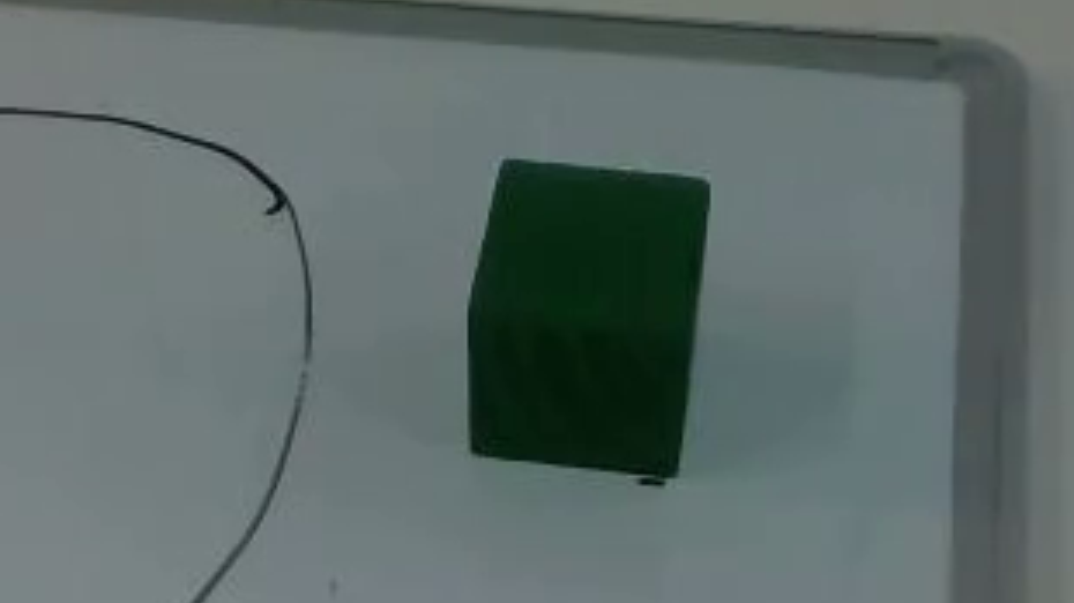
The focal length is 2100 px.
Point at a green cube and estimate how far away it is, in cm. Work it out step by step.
Pixel: (587, 310)
Edge pixels: (568, 465), (597, 168)
Apparent size = √((597 - 568)² + (465 - 168)²) = 298 px
Physical size ≈ 6.8 cm
Depth = focal length × physical size / apparent size = 2100 × 6.8 / 298 = 47.9 cm
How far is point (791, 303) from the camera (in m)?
0.523
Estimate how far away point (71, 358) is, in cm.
51.3
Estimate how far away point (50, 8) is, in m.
0.602
